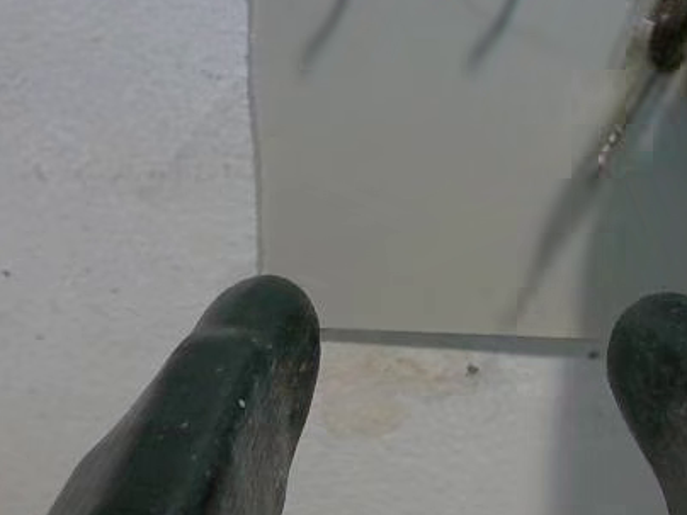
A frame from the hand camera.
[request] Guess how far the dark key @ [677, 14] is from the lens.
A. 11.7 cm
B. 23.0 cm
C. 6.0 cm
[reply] B
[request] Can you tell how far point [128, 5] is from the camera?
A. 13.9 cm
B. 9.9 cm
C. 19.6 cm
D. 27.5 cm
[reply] D
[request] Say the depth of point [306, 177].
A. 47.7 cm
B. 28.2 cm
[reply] B
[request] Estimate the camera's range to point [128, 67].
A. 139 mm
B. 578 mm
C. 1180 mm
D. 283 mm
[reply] D
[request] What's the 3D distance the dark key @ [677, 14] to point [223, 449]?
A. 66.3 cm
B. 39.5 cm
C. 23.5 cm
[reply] C
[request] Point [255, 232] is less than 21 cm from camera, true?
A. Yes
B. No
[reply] B
